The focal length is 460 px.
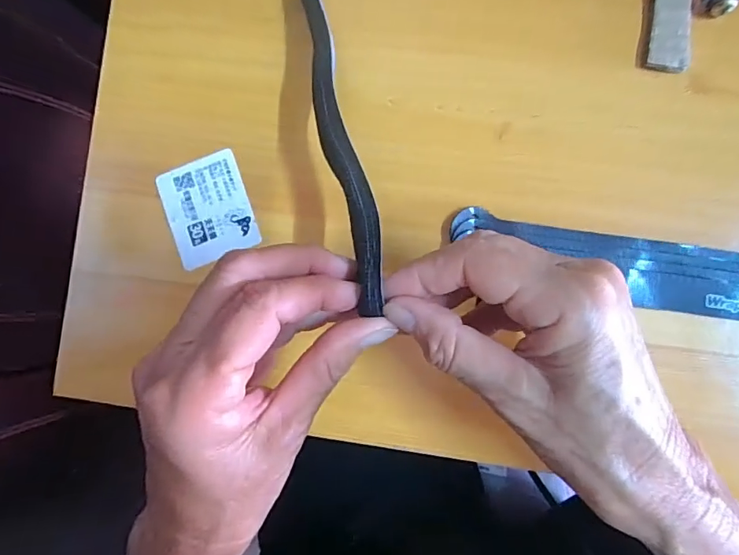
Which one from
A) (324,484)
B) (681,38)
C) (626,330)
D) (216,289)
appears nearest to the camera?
(626,330)

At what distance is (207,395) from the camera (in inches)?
6.23

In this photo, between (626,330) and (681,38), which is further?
(681,38)

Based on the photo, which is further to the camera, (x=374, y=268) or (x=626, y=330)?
(x=374, y=268)

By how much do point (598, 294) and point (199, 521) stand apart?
161 millimetres

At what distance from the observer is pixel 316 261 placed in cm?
19.1

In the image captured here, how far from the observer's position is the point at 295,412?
0.183m

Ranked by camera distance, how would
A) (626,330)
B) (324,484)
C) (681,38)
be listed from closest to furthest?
(626,330) → (681,38) → (324,484)

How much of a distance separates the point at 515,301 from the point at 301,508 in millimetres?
342

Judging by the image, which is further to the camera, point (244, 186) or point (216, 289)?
point (244, 186)

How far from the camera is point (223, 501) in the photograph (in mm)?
175

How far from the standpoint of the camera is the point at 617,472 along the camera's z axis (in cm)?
14.7

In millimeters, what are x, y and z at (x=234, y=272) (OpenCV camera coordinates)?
(-49, -2, 175)

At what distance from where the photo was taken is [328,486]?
16.44 inches

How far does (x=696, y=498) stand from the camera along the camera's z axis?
5.93 inches

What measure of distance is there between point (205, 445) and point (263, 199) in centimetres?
15.2

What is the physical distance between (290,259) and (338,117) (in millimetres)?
76

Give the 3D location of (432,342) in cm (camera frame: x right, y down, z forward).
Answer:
(2.3, 2.4, 17.2)

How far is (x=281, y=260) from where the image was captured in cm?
18.4

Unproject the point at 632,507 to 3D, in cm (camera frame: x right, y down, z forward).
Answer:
(8.8, 7.7, 14.9)

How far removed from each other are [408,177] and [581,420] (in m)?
0.170

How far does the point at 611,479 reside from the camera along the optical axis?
5.83 inches

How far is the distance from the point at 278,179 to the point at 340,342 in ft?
0.422
